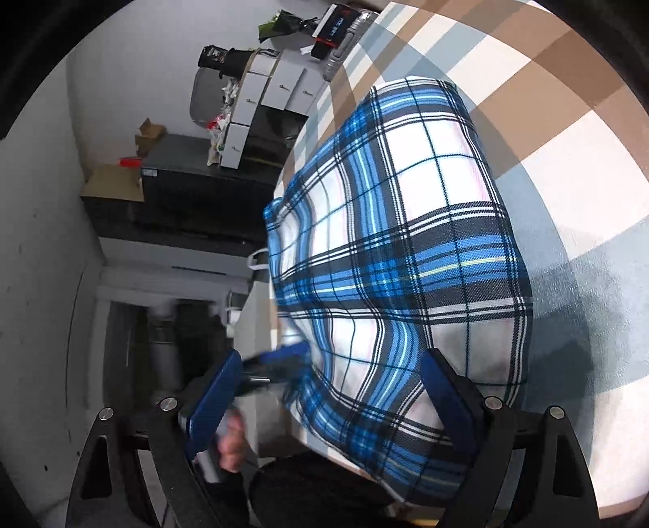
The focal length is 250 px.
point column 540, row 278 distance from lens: 0.1 m
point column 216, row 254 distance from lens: 2.6 m
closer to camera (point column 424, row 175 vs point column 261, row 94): point column 424, row 175
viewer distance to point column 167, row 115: 1.4 m
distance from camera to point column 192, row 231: 2.3 m
